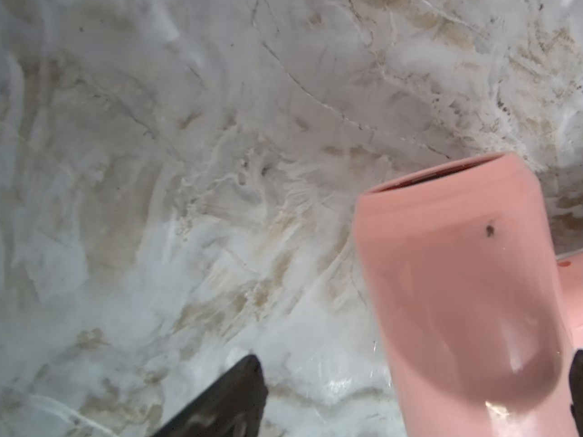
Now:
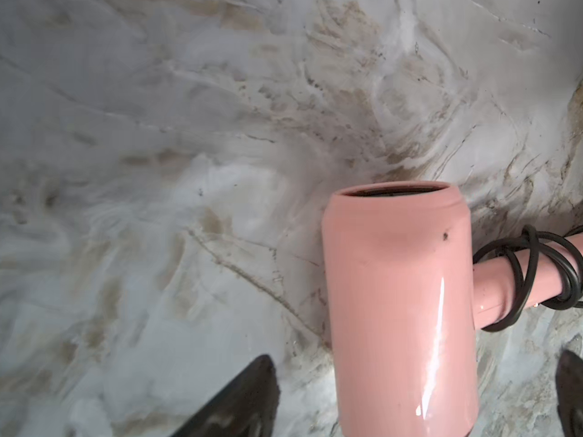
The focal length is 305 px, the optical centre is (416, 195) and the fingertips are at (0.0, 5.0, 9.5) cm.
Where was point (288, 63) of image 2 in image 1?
[483, 83]
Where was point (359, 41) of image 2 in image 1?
[560, 70]
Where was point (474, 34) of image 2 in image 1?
out of view
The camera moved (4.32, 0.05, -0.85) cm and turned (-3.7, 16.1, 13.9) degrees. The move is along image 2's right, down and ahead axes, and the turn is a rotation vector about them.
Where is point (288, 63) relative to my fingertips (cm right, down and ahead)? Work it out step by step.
In image 1: (483, 83)
Lens distortion: small
With the camera's turn undone = (483, 83) rotated by (3.7, -16.1, -13.9) degrees = (366, 59)
Parallax in x = 366 − 288 = 78 px
Pixels from centre = 366 − 416 = -50 px
Depth = (focal length × move right − pixels from centre × move ahead) ÷ parallax = (305 × 4.32 − (-50) × (-0.85)) ÷ 78 = (1317.6 − 42.5) ÷ 78 = 1275.1 ÷ 78 = 16.3 cm
Right of the camera ≈ -6.9 cm
Down from the camera ≈ -6.7 cm
Offset = (right, down, depth) − fingertips = (-6.9, -6.7, 16.3) − (0.0, 5.0, 9.5) = (-6.9, -11.7, 6.8) cm
Would closing now pinch that exact spot? no
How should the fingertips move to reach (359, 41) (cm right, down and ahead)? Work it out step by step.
In image 1: (560, 70)
Lens distortion: small
With the camera's turn undone = (560, 70) rotated by (3.7, -16.1, -13.9) degrees = (435, 37)
Parallax in x = 435 − 359 = 76 px
Pixels from centre = 435 − 416 = 19 px
Depth = (focal length × move right − pixels from centre × move ahead) ÷ parallax = (305 × 4.32 − 19 × (-0.85)) ÷ 76 = (1317.6 − (-16.15)) ÷ 76 = 1333.75 ÷ 76 = 17.5 cm
Right of the camera ≈ -3.3 cm
Down from the camera ≈ -8.3 cm
Offset = (right, down, depth) − fingertips = (-3.3, -8.3, 17.5) − (0.0, 5.0, 9.5) = (-3.3, -13.3, 8.0) cm
Would closing now pinch that exact spot? no
